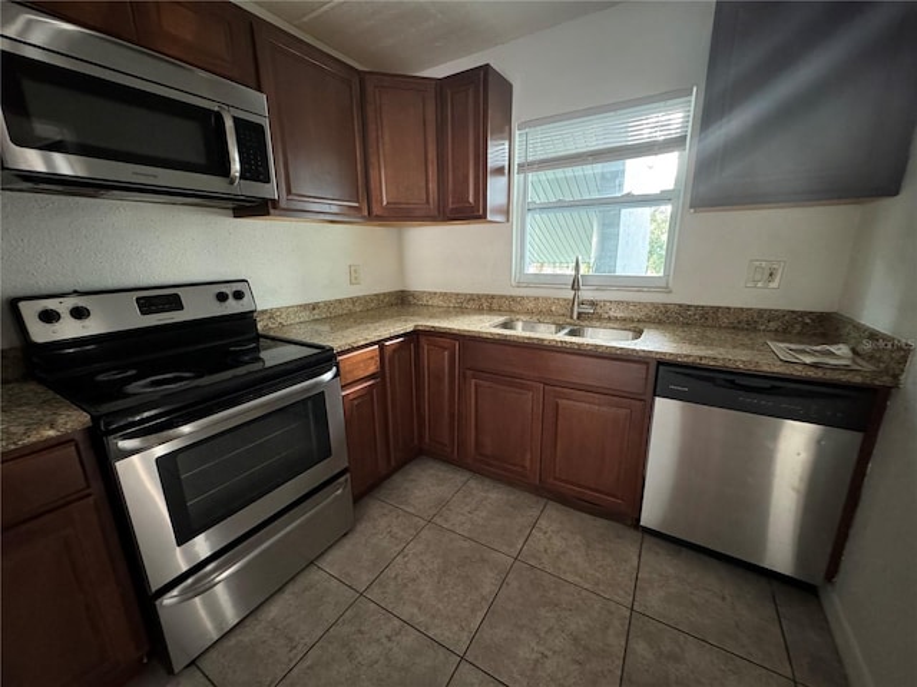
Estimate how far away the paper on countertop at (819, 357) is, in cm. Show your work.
Endpoints: (766, 342), (873, 368)
Actual span: about 38.9 cm
Span in pixels = sqrt((873 - 766)^2 + (368 - 342)^2) = 110 px
Focal length: about 370 px
Distance from the camera = focal length * actual span / span in pixels = 370 * 38.9 / 110 = 130.8 cm
